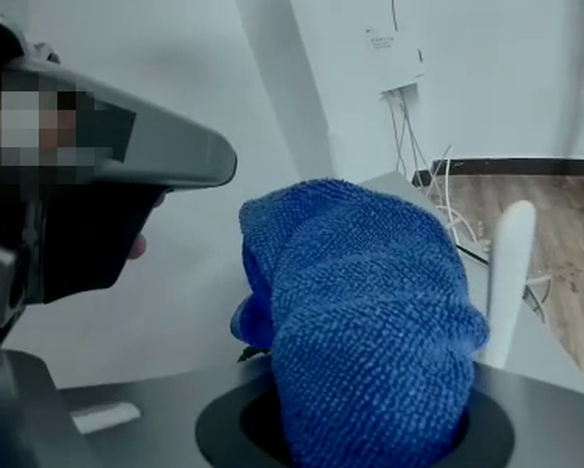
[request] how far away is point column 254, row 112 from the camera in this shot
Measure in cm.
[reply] ~43.2 centimetres
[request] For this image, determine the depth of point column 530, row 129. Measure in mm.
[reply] ~597 millimetres
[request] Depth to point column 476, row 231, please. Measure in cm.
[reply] ~62.0 centimetres
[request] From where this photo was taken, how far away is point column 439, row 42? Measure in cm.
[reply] ~65.8 centimetres
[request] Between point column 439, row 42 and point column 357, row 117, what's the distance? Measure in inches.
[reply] ~26.6 inches
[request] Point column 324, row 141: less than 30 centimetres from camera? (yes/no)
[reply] no
